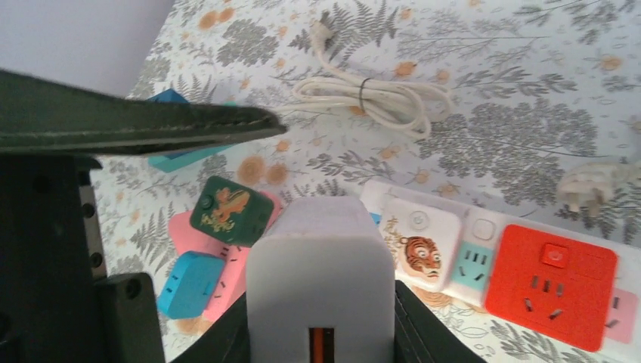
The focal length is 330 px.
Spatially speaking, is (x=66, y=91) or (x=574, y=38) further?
(x=574, y=38)

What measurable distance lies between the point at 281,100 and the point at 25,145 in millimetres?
386

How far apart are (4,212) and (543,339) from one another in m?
0.331

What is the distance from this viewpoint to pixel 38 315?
3.79 inches

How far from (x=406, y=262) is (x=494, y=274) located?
55 mm

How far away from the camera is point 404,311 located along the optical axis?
0.237ft

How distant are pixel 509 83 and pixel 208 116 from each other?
0.338 m

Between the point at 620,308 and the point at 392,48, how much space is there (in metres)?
0.326

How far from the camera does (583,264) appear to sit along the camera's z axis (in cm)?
18.7

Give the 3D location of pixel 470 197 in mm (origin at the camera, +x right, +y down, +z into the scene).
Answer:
(141, 13, 307)

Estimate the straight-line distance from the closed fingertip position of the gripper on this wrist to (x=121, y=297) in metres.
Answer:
0.081

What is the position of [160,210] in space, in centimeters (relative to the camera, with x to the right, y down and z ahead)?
(-23.6, 3.8, 47.2)

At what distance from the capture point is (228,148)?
1.491 ft

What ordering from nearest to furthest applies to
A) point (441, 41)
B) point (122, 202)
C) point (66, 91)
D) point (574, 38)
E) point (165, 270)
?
point (66, 91), point (574, 38), point (441, 41), point (165, 270), point (122, 202)

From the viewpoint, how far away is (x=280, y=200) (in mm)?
392

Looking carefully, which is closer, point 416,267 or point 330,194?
point 416,267

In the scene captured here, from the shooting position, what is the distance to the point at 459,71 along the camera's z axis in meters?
0.350

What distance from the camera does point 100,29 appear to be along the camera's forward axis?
1.901 ft

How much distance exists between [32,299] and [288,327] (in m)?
0.086

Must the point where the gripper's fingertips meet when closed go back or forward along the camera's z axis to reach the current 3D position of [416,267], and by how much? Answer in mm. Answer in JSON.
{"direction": "forward", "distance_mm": 128}

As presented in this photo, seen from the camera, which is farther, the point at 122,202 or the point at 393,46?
the point at 122,202

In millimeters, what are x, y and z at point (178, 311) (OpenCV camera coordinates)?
(-139, 123, 311)

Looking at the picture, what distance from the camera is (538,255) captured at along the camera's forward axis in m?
0.197

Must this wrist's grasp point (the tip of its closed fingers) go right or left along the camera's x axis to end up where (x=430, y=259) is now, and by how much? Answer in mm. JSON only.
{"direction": "right", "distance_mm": 72}

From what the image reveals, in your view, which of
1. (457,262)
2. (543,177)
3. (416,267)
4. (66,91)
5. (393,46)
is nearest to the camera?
(66,91)

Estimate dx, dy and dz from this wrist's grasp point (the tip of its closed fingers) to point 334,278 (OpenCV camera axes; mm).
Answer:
(0, -17, -36)

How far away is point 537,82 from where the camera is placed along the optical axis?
12.36 inches
